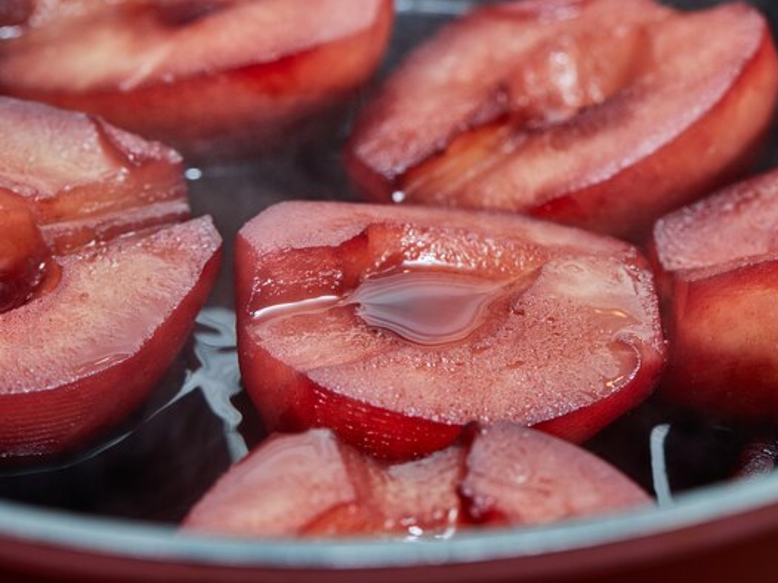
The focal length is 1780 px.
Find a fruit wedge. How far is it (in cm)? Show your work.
Location: (410, 490)
Edges: (193, 508), (632, 481)
Size in the image = sqrt((632 - 193)^2 + (508 - 481)^2) = 440 px
Actual size ≈ 5.8 cm
Depth = focal length * actual size / size in the image = 1780 * 5.8 / 440 = 23.5 cm
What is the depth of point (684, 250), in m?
0.294
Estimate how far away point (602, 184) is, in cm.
30.3
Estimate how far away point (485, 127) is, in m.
0.331
